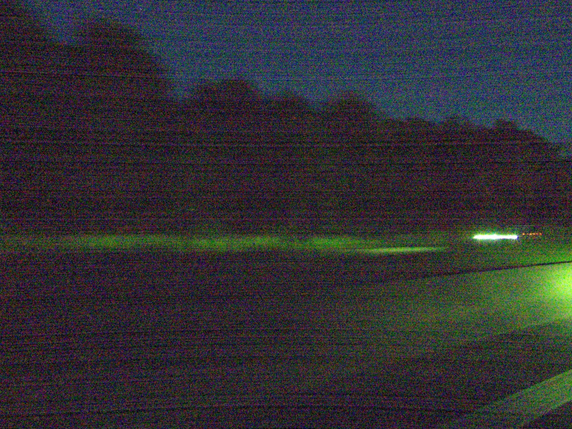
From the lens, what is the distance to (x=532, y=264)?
5591 mm

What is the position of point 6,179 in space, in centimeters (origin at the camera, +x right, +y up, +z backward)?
(-1637, 196, -2103)

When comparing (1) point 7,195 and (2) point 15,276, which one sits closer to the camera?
(2) point 15,276

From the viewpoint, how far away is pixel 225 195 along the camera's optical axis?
85.4 feet

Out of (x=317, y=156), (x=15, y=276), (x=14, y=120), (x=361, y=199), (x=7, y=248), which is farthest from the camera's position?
(x=361, y=199)

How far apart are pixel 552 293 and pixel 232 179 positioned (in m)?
24.5

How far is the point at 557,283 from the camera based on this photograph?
5669 millimetres

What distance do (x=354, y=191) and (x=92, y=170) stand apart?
1930cm

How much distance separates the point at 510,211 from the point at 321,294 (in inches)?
1958

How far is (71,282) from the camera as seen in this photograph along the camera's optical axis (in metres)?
2.60

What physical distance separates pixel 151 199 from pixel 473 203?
1418 inches

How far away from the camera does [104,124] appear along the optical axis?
70.8 ft

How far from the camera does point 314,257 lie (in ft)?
12.5

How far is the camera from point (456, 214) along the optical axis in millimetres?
39106

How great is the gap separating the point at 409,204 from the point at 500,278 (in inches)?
1217

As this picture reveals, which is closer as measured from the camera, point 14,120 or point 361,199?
point 14,120

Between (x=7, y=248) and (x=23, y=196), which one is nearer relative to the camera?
(x=7, y=248)

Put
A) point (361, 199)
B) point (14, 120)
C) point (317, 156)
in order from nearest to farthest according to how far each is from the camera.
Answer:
point (14, 120), point (317, 156), point (361, 199)

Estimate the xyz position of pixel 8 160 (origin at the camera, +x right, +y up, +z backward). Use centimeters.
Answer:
(-1555, 289, -2008)

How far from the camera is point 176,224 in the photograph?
24.2 meters

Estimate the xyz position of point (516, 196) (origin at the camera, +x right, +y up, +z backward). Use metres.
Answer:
(29.10, 2.23, -43.88)

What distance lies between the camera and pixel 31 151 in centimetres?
2152

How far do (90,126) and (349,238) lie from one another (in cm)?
1956
